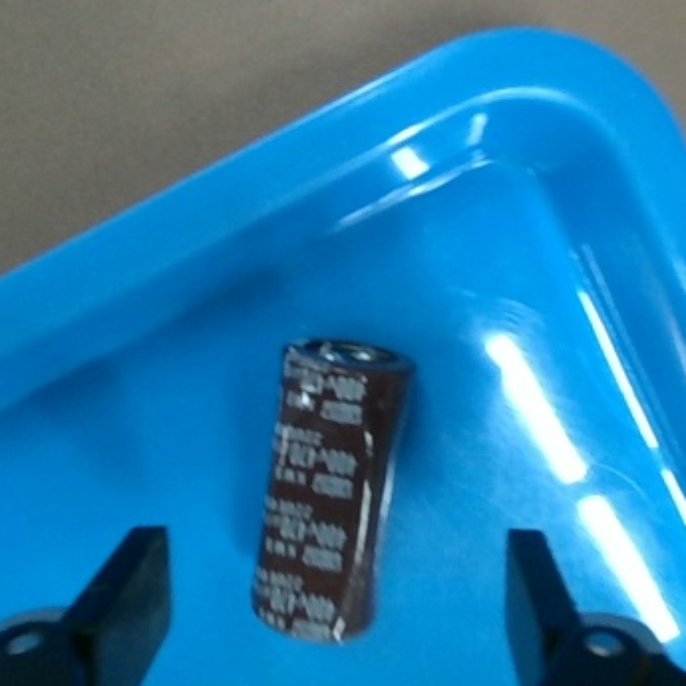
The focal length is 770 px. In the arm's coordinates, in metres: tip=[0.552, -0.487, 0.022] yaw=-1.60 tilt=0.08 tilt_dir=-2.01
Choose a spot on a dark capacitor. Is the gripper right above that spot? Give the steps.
Dark capacitor: pixel (333, 490)
Going straight down, the gripper lands at: (335, 588)
Gap right in the picture ≈ 0.000 m
Gap up in the picture ≈ 0.023 m
Picture right, in the arm's axes = (cos(yaw), sin(yaw)) = (cos(-1.60), sin(-1.60)) = (-0.029, -1.000)
Picture up, in the arm's axes = (-sin(yaw), cos(yaw)) = (1.000, -0.029)
Move = gap right · picture right + gap up · picture up = 0.000 · (-0.029, -1.000) + 0.023 · (1.000, -0.029) = (0.023, -0.001) m
New position = tip + move = (0.552, -0.487) + (0.023, -0.001) = (0.575, -0.488) m
Distance to move = √(0.023² + (-0.001)²) = 0.023 m
Lined up (within 0.02 m)? 0.023 ≥ 0.02, so no
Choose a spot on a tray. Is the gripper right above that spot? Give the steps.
Tray: pixel (142, 237)
Going straight down, the gripper lands at: (335, 588)
Gap right in the picture ≈ -0.034 m
Gap up in the picture ≈ 0.076 m
Picture right, in the arm's axes = (cos(yaw), sin(yaw)) = (cos(-1.60), sin(-1.60)) = (-0.029, -1.000)
Picture up, in the arm's axes = (-sin(yaw), cos(yaw)) = (1.000, -0.029)
Move = gap right · picture right + gap up · picture up = -0.034 · (-0.029, -1.000) + 0.076 · (1.000, -0.029) = (0.077, 0.032) m
New position = tip + move = (0.552, -0.487) + (0.077, 0.032) = (0.629, -0.455) m
Distance to move = √(0.077² + 0.032²) = 0.083 m
Lined up (within 0.02 m)? 0.083 ≥ 0.02, so no
